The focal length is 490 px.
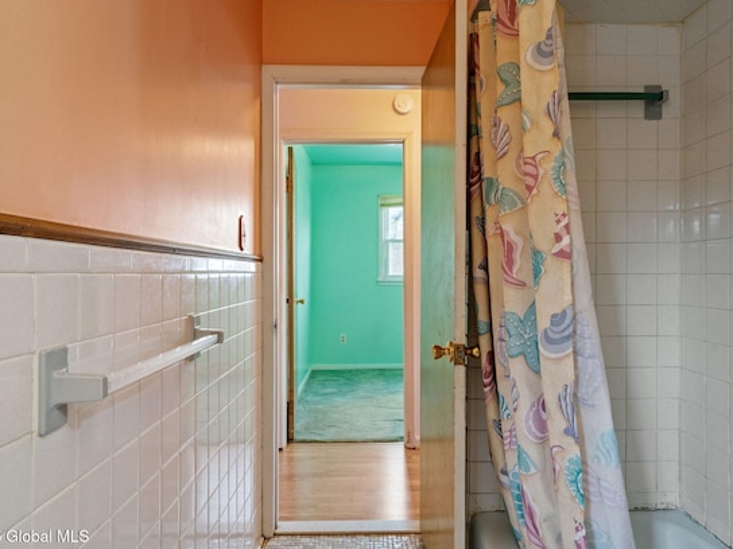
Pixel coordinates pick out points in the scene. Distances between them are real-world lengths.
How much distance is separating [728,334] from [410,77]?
1576 millimetres

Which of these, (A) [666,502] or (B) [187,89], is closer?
(B) [187,89]

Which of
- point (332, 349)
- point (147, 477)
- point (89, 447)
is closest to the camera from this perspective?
point (89, 447)

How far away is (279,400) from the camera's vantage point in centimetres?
311

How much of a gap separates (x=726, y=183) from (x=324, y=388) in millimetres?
4131

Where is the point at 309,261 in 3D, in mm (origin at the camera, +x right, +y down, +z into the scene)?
(-676, -152, 5804)

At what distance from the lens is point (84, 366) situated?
0.75m

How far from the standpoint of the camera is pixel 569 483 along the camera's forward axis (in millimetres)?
1099

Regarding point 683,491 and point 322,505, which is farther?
point 322,505

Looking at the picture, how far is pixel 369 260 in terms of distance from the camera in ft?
19.6

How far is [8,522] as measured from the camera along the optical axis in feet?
1.99

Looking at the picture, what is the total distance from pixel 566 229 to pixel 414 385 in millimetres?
2101

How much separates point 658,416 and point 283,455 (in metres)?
2.16

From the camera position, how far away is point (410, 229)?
10.1ft

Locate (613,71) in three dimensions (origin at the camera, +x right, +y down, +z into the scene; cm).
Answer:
(89, -73, 172)

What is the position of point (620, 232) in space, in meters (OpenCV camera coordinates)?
(0.91, -0.15, 1.72)

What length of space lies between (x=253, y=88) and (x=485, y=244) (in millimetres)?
1194

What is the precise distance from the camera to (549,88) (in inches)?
44.5

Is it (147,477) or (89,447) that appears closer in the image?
(89,447)

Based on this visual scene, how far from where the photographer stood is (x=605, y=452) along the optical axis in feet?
3.89

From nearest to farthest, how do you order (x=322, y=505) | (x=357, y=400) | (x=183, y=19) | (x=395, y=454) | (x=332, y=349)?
(x=183, y=19) → (x=322, y=505) → (x=395, y=454) → (x=357, y=400) → (x=332, y=349)

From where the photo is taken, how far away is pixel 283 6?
7.17ft

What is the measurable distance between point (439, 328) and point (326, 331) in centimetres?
443
